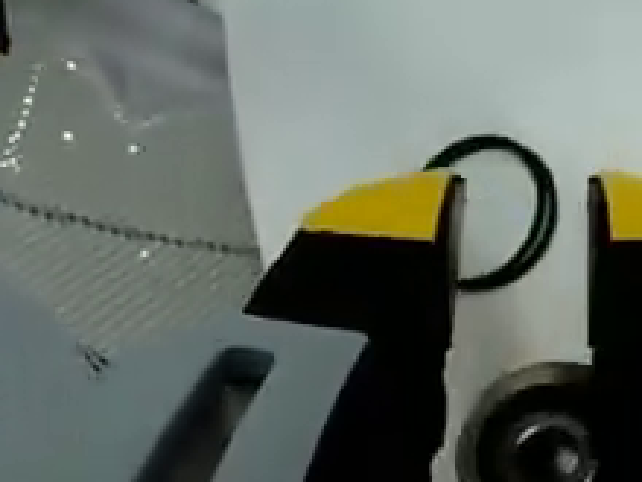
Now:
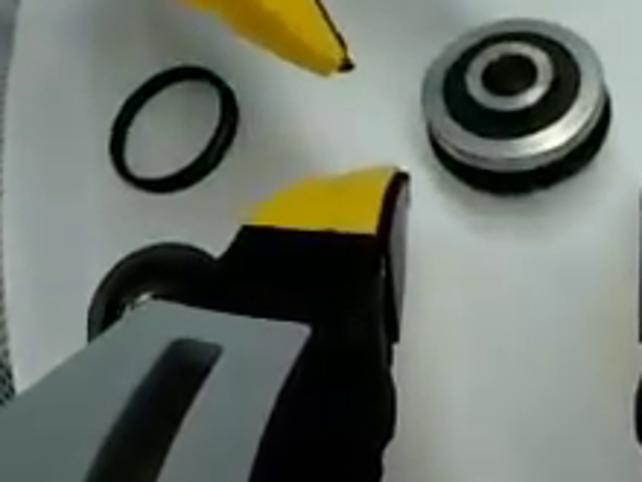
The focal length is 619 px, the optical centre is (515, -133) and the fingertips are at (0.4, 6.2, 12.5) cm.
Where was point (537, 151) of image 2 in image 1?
out of view
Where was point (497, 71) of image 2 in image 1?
out of view
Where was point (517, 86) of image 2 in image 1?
out of view
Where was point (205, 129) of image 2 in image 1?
[526, 206]
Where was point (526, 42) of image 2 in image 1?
out of view
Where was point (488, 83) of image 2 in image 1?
out of view
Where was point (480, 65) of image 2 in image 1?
out of view
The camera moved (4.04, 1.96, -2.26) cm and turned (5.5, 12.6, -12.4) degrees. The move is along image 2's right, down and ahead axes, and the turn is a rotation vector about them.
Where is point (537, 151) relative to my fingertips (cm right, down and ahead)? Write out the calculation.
Match in image 1: out of view, so can't triangulate
Depth by eye ≈ 11.8 cm
Right of the camera ≈ 0.4 cm
Down from the camera ≈ 5.8 cm
From the fingertips = (right, down, depth) - fingertips = (0.4, 5.8, 11.8) - (0.4, 6.2, 12.5) = (0.0, -0.4, -0.7) cm
Between the fingers? yes
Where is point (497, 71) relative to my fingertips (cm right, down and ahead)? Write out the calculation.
Match in image 1: out of view, so can't triangulate
Depth by eye ≈ 13.5 cm
Right of the camera ≈ -0.4 cm
Down from the camera ≈ 4.6 cm
From the fingertips = (right, down, depth) - fingertips = (-0.4, 4.6, 13.5) - (0.4, 6.2, 12.5) = (-0.8, -1.6, 1.0) cm
Between the fingers? maybe
